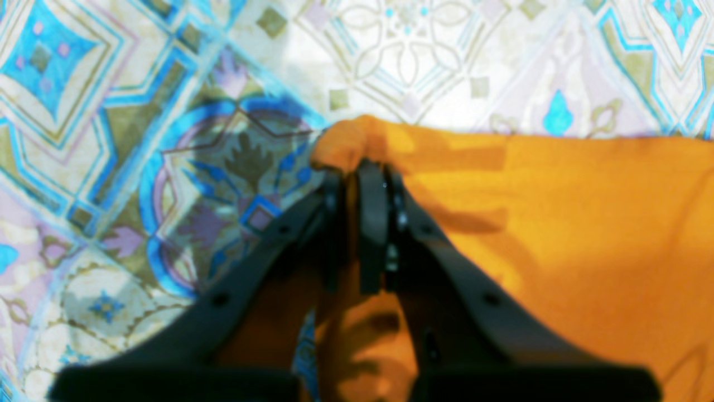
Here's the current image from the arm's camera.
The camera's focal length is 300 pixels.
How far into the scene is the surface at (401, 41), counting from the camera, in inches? 4.3 inches from the camera.
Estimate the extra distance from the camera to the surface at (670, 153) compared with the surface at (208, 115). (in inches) 1.1 inches, approximately.
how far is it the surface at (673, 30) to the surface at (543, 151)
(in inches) I get 2.9 inches.
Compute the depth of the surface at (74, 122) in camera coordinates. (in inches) Somewhere near 4.0 inches.
